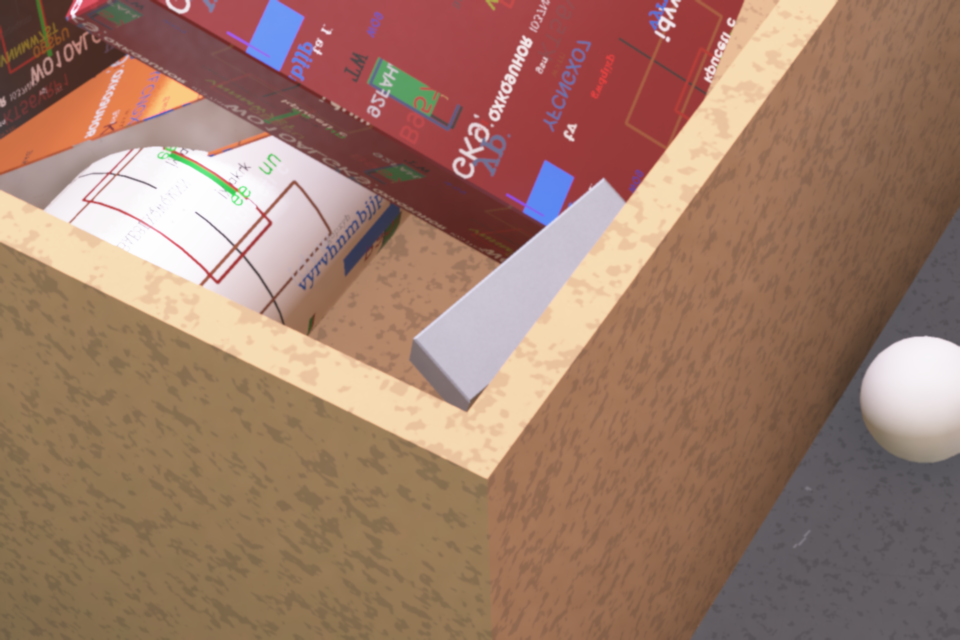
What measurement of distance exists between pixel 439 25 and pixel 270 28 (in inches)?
1.94

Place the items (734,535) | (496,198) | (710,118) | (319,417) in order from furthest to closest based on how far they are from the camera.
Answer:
(734,535) → (496,198) → (710,118) → (319,417)

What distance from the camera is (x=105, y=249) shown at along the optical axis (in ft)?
1.437

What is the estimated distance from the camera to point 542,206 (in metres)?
0.579

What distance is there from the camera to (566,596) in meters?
0.484

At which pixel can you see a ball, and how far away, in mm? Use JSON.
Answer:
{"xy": [914, 399], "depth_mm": 640}

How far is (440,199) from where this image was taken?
0.595 metres

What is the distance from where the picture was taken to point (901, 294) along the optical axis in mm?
707

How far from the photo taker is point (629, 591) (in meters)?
0.536

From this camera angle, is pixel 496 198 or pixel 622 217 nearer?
pixel 622 217

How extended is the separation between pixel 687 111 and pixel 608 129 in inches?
1.08

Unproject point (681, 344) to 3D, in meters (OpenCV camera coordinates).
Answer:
(0.047, 0.006, 0.484)

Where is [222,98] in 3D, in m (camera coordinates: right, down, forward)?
(-0.072, -0.062, 0.586)

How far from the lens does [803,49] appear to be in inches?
18.66

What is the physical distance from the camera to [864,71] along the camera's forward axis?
53.3 cm

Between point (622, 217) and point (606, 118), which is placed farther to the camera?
point (606, 118)

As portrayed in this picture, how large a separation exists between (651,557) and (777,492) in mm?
124

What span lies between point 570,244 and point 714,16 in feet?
0.324
